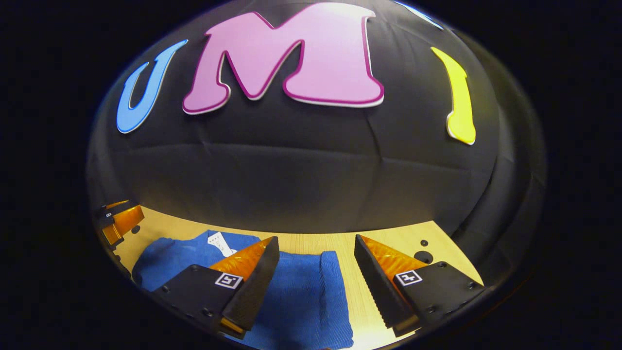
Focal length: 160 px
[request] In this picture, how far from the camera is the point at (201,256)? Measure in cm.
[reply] Looks like 23.5 centimetres.
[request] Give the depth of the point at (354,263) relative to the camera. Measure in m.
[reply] Close to 0.276 metres.
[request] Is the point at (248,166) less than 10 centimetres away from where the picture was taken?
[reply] No
